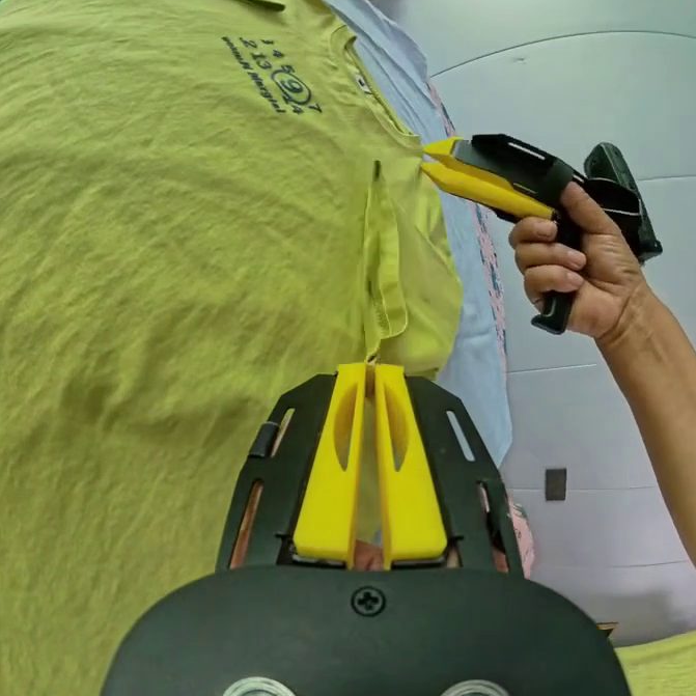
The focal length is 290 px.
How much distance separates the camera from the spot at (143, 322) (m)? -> roughly 0.134 m
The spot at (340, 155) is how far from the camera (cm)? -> roughly 30.7 cm
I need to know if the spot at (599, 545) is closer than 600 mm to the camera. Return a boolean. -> false
